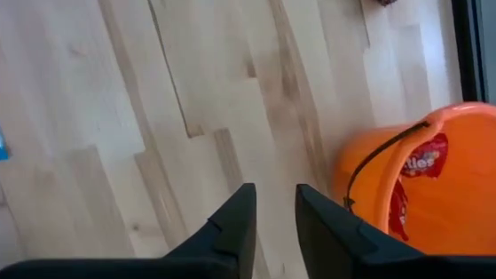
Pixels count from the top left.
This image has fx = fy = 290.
(1) Should you shift left or right to be lined up with the orange bucket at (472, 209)?
Solution: Right.
(2) Along the approach direction, how far is the orange bucket past the fingertips? Roughly is fine.
Solution: 15 centimeters.
(3) So is the red packet at (425, 163) left of the fingers, or right of them?
Solution: Right.
(4) Looking at this photo, what's the depth of the red packet at (425, 163)? Roughly is fine.
Solution: 31 centimeters.
